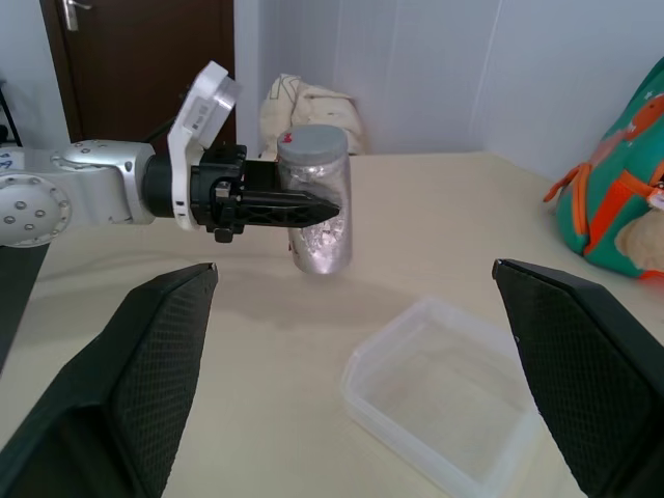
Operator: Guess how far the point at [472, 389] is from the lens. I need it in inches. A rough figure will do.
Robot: 11 in
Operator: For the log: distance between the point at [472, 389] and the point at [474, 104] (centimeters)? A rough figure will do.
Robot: 70 cm
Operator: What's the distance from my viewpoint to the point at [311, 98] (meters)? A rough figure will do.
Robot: 1.13 m
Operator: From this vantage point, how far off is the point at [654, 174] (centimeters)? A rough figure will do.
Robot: 42 cm
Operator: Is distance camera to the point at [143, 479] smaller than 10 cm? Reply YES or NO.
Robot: YES
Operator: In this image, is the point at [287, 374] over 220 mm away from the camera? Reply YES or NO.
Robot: YES
